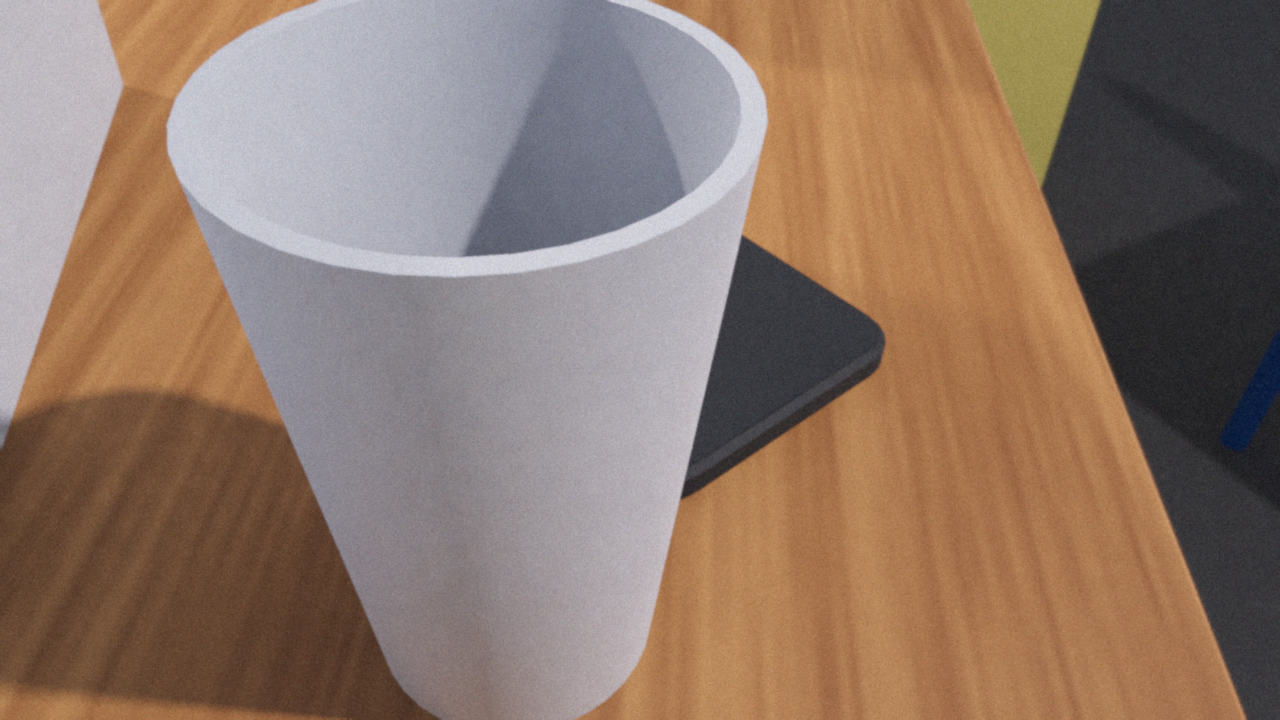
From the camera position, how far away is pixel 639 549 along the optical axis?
0.514 ft

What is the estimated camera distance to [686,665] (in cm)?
19.1

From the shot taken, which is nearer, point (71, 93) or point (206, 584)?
point (206, 584)

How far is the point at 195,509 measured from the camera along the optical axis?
0.214 meters

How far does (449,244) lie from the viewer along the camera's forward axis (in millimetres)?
176

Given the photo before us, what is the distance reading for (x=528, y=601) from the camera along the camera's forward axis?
15.0cm

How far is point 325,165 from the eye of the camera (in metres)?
0.155

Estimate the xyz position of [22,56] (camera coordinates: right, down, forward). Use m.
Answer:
(-0.144, -0.071, 0.257)

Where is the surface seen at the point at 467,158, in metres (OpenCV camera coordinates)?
(-0.026, -0.031, 0.168)

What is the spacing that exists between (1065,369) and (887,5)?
0.627 feet

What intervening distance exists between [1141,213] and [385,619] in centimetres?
159.8

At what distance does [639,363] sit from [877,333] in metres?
0.133

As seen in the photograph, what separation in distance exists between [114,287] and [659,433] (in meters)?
0.181

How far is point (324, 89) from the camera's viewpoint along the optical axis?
15.1 cm

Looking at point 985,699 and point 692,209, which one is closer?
point 692,209

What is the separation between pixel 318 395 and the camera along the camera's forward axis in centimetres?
12.4

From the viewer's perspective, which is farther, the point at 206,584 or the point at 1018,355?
the point at 1018,355
